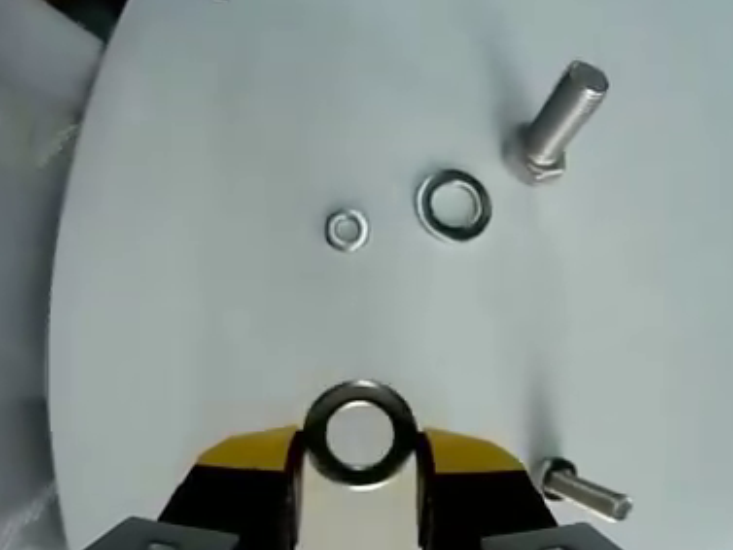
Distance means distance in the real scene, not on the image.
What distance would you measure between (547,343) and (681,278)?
9.6cm

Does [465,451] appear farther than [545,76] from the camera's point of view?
No

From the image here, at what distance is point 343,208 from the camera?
0.18 m

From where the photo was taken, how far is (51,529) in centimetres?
19.3

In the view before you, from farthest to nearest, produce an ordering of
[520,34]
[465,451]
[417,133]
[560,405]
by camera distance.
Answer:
1. [520,34]
2. [417,133]
3. [560,405]
4. [465,451]

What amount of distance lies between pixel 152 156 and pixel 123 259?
56mm

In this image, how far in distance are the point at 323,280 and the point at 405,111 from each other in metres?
0.09

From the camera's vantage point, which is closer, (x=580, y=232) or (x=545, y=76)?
(x=580, y=232)

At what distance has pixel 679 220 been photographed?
0.18 metres

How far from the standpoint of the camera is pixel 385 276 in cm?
17.3

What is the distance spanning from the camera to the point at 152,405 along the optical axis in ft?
0.52

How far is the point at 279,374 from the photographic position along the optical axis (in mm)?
162

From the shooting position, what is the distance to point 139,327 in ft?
0.54

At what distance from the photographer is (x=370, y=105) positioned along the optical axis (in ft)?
0.64

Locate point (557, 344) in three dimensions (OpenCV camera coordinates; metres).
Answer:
(0.084, 0.031, 0.167)

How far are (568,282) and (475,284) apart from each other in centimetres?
4.6

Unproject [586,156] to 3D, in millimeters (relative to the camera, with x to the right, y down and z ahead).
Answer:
(118, -61, 191)

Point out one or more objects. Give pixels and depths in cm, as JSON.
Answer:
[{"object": "washer", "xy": [360, 430], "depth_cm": 15.7}]
